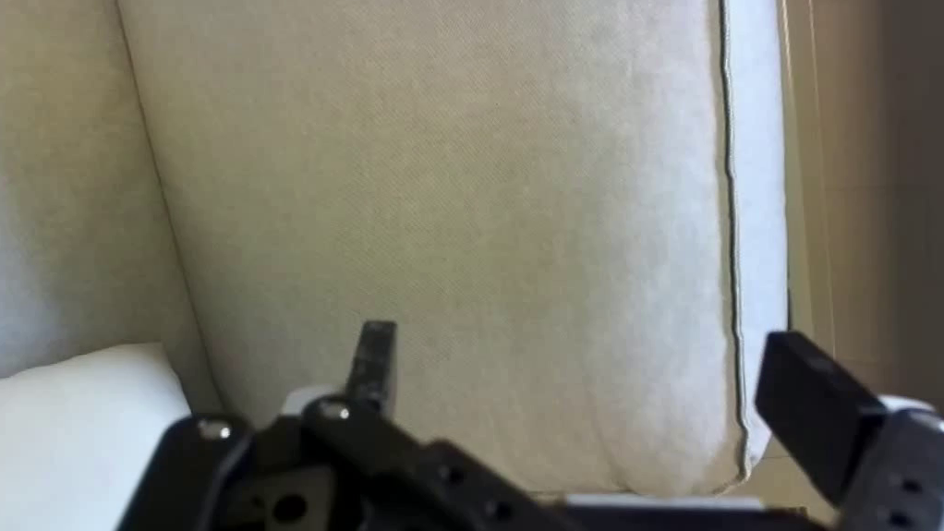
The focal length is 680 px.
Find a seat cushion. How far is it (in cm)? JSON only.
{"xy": [468, 131], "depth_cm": 40.3}
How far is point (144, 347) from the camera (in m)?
0.521
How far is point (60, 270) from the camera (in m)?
0.533
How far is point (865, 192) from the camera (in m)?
0.727
